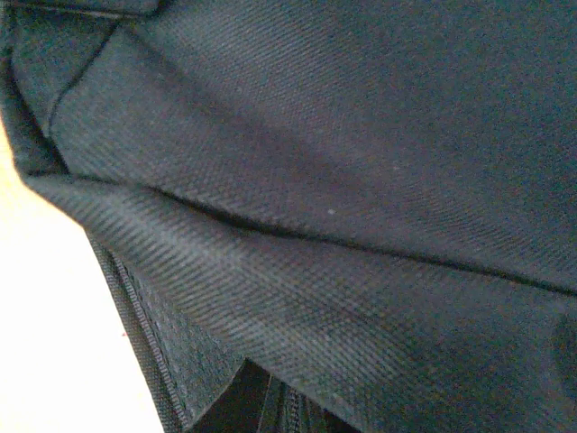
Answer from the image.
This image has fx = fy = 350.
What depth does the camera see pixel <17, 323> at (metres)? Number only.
0.175
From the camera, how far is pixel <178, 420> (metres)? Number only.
0.158
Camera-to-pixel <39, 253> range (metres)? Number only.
0.182
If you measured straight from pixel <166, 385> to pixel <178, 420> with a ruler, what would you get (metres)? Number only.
0.016
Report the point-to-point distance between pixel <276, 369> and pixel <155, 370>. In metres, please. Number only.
0.106
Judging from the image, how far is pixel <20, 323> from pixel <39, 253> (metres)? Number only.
0.036
